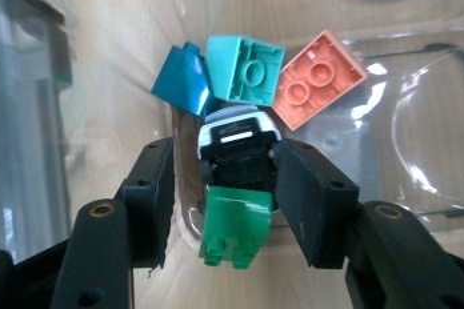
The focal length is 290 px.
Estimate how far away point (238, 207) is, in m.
0.138
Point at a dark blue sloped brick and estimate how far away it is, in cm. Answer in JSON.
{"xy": [183, 83], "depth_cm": 15.2}
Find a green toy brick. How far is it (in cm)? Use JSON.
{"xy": [235, 224], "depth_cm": 13.9}
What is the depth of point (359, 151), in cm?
17.7
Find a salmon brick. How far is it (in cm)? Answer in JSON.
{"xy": [316, 76], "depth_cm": 15.9}
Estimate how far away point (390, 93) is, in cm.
17.6
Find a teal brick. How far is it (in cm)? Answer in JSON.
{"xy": [246, 68], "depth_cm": 14.8}
